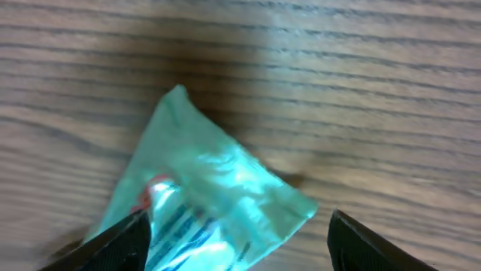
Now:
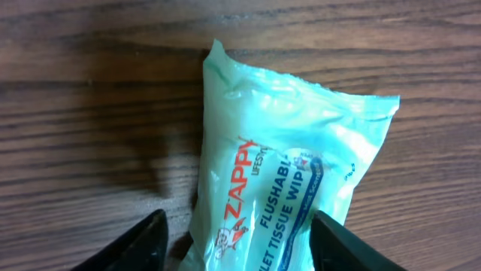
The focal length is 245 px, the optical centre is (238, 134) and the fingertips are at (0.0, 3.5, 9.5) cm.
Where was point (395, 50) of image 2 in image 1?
[419, 203]
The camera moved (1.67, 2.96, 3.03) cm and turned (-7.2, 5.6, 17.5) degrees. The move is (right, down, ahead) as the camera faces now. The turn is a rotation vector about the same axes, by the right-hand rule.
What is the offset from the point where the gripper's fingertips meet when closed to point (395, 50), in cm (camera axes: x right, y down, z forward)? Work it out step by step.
In image 1: (419, 203)
Lens distortion: small
With the camera's turn undone = (419, 203) rotated by (7.2, -5.6, -17.5) degrees = (389, 119)
Disparity in y = 119 - 50 = 69 px
Pixels from centre = 119 - 134 = -15 px
Depth = (focal length · move down - pixels from centre · move ahead) / disparity = (245 · 2.96 - (-15) · 3.03) / 69 = (725.2 - (-45.45)) / 69 = 770.65 / 69 = 11.2 cm
Right of the camera = (x - centre x) · depth / focal length = (395 - 238) · 11.2 / 245 = 7.2 cm
Down from the camera = (y - centre y) · depth / focal length = (50 - 134) · 11.2 / 245 = -3.8 cm
Offset = (right, down, depth) - fingertips = (7.2, -3.8, 11.2) - (0.0, 3.5, 9.5) = (7.2, -7.3, 1.7) cm
Is that point where the fingertips would close? no
